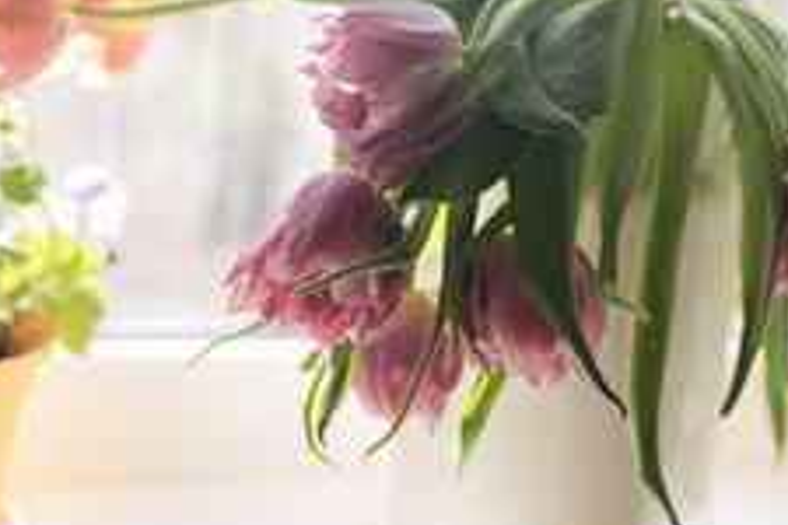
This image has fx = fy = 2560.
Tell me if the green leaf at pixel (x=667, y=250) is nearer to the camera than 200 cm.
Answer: yes
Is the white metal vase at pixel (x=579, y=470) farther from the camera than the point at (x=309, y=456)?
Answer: no
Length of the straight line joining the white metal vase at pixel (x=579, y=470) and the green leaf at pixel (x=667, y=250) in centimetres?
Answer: 10.7 cm
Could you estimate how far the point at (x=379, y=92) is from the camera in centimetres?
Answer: 85.7 cm
